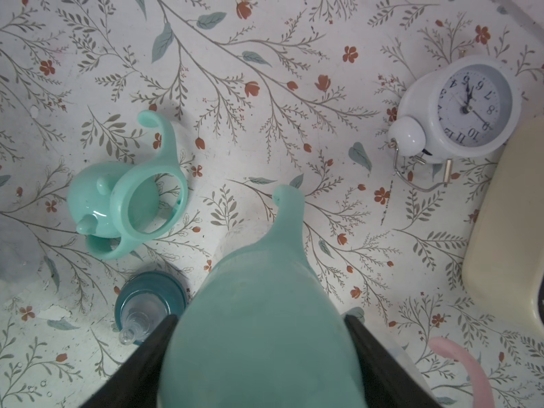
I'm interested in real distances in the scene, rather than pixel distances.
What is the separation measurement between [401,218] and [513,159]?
119 millimetres

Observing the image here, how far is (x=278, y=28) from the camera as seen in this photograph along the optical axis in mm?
233

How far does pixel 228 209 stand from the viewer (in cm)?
23.6

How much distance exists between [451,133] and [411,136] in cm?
3.2

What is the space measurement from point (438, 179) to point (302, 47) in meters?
0.196

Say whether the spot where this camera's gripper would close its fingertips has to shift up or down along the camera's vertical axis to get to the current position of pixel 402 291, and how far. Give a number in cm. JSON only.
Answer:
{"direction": "down", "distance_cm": 4.0}

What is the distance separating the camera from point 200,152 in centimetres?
23.1

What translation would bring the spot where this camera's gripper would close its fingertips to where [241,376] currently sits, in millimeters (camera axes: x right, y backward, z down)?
(-4, 30, -3)

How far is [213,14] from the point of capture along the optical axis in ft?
0.742

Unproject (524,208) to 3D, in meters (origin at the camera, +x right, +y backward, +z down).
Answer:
(0.226, -0.217, 0.004)

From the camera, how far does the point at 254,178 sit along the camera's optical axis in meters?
0.237

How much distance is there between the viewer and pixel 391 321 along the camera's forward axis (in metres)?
0.258

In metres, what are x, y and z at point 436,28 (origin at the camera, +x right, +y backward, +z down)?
(0.176, -0.250, -0.175)

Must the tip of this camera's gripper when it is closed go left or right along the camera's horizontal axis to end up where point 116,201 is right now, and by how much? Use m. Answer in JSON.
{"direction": "left", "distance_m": 0.114}

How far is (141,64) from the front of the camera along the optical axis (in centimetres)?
22.1

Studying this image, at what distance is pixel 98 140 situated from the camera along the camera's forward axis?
220mm

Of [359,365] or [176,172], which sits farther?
[176,172]

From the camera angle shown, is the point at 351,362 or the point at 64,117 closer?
the point at 351,362

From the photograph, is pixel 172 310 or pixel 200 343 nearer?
pixel 200 343

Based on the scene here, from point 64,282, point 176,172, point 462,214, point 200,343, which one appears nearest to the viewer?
point 200,343

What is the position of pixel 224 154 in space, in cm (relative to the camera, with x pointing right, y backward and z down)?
(-5.0, -23.3, -4.8)

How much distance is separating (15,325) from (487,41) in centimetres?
56.8

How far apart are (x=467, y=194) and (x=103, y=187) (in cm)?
35.7

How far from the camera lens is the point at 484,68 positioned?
209 mm

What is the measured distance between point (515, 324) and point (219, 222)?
290 mm

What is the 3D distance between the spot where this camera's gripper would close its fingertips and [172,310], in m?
0.158

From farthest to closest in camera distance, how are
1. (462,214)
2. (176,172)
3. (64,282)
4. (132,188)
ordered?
1. (462,214)
2. (64,282)
3. (176,172)
4. (132,188)
